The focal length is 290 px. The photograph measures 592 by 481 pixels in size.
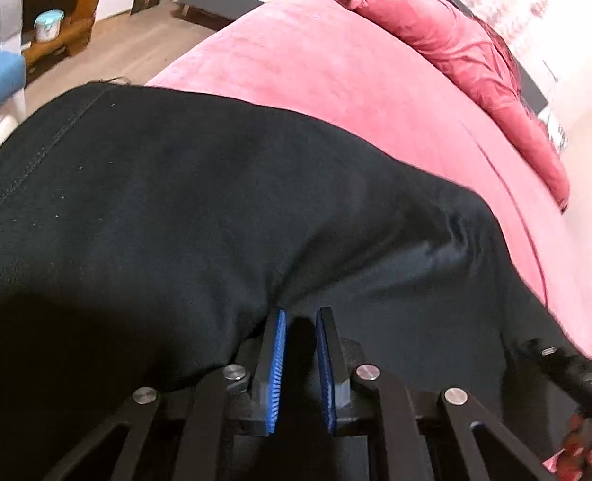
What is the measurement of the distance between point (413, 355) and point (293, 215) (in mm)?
102

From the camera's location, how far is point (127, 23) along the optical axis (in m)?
0.963

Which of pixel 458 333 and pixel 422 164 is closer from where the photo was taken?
pixel 458 333

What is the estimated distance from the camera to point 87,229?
10.3 cm

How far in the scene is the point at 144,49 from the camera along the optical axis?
89.4 cm

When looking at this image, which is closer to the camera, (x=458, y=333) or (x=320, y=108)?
(x=458, y=333)

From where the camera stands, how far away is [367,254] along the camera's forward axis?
15.7 cm

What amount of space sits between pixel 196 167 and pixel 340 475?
0.165m

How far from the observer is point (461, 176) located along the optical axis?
0.340 m

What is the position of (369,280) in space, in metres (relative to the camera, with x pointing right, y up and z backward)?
(0.039, -0.021, -0.151)

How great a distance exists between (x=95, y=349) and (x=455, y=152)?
468mm

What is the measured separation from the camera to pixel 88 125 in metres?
0.124

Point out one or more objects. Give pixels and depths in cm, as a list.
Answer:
- crumpled pink duvet [472,49]: 84.7 cm
- pink bed [306,63]: 31.4 cm

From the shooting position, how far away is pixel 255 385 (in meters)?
0.072

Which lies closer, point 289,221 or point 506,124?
point 289,221

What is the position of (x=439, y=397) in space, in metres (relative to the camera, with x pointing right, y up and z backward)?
(0.040, -0.044, -0.066)

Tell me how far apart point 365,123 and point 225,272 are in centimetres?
23.5

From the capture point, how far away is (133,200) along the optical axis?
0.119 m
